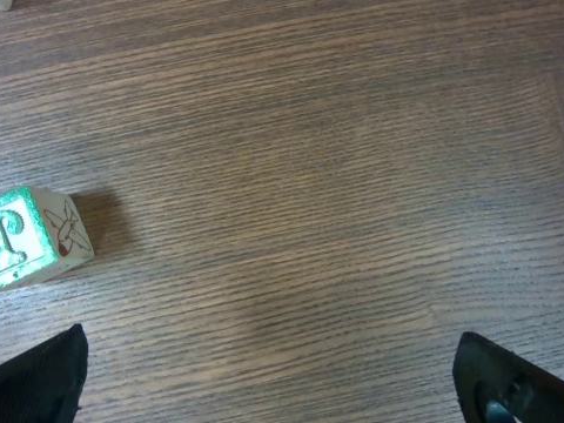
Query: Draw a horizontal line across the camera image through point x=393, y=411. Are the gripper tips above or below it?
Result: Above.
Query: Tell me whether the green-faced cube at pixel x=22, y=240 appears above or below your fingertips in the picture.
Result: Above.
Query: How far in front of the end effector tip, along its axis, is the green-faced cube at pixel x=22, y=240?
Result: Roughly 4.3 centimetres.
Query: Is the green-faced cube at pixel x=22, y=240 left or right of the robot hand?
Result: Left.
